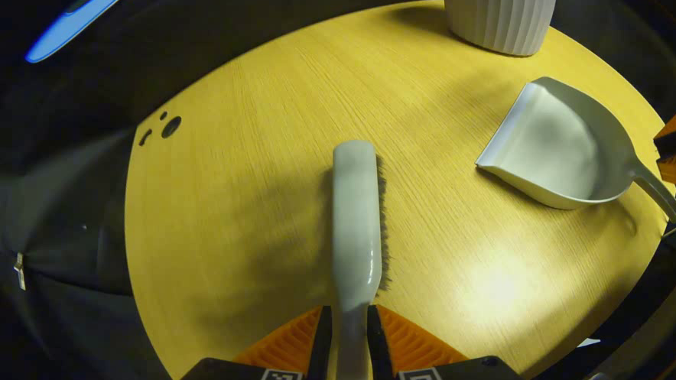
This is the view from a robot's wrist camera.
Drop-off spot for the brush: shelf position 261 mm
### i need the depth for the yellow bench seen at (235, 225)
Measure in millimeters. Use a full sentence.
The z-distance from the camera to the yellow bench seen at (235, 225) is 261 millimeters.

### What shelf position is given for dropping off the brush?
261 mm

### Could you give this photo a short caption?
A gripper holds a small brush over a wooden table beside a dustpan.

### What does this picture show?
A gripper with orange fingers holds a pale hand brush above a yellowish wood-grain table, with a light-coloured dustpan and a ribbed white container nearby.

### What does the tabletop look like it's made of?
Wood or wood-look laminate

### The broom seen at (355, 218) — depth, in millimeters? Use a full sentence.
The broom seen at (355, 218) is at a depth of 179 millimeters.

